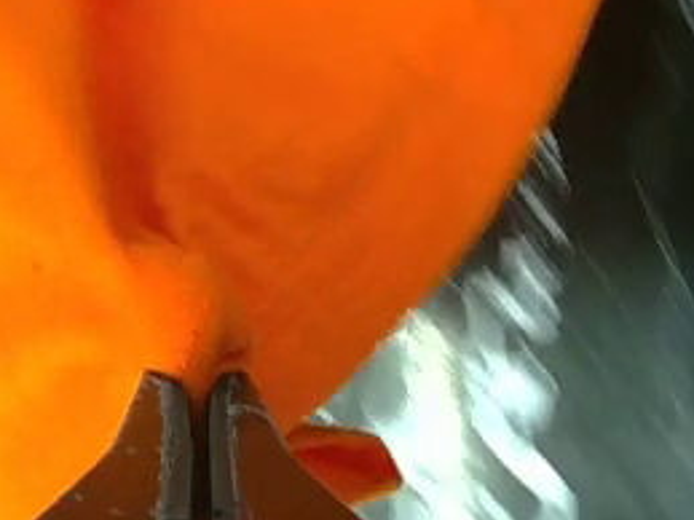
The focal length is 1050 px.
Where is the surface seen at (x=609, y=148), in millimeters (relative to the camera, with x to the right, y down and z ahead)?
(84, -36, 353)

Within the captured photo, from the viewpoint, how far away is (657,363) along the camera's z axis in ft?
1.16

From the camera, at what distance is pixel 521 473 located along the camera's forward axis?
0.37 metres

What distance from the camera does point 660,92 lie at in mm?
346

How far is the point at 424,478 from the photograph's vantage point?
0.39 meters

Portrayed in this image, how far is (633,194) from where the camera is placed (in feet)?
1.15

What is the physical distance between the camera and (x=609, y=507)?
36.2 centimetres

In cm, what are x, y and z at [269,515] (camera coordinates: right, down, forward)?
(-0.7, 2.2, 9.1)

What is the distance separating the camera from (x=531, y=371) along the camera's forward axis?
36.9 centimetres

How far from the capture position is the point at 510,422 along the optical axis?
374 millimetres

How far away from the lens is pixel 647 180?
34.9 cm
